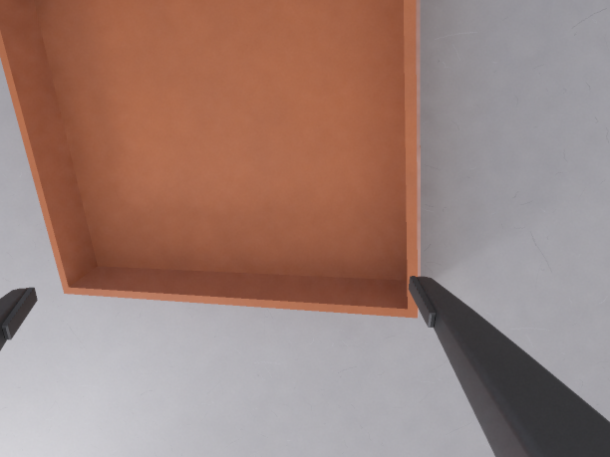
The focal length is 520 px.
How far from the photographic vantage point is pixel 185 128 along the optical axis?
360 millimetres

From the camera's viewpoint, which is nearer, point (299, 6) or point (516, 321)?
point (299, 6)

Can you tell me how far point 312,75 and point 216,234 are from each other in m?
0.14

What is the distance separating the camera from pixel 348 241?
363mm

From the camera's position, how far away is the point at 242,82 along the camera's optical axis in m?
0.34

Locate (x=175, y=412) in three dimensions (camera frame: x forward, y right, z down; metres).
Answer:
(0.471, -0.118, 0.169)

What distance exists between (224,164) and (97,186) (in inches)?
4.40

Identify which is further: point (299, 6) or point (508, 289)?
point (508, 289)

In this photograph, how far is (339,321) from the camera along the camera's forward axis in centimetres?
39.2

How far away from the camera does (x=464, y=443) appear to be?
1.328 feet

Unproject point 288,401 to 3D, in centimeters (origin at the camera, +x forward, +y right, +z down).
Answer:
(43.2, -1.4, 14.3)

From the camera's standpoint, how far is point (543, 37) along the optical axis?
29.4 cm

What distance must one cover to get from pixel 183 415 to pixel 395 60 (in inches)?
13.87

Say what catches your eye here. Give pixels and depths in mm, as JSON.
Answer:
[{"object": "tray", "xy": [222, 140], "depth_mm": 357}]

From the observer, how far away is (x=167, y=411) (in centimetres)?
47.3

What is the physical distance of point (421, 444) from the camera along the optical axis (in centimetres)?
41.5

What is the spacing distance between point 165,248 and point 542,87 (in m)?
0.28
